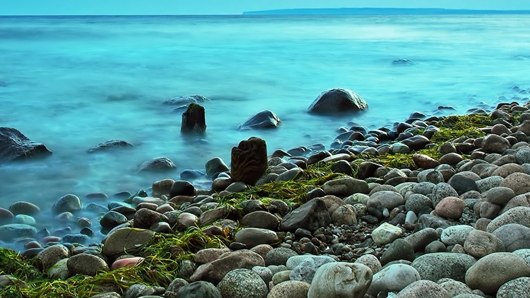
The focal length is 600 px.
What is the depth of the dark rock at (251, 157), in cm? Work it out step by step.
Opposite edges: (250, 137), (249, 185)
Real span ~ 35.1 cm
Span in the image = sqrt((250 - 249)**2 + (185 - 137)**2) = 48 px
Depth = focal length * real span / span in the image = 600 * 35.1 / 48 = 438.8 cm
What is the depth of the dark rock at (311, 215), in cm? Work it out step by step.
Opposite edges: (279, 226), (343, 203)
Real span ~ 36.9 cm
Span in the image = sqrt((343 - 279)**2 + (226 - 203)**2) = 68 px
Depth = focal length * real span / span in the image = 600 * 36.9 / 68 = 325.6 cm
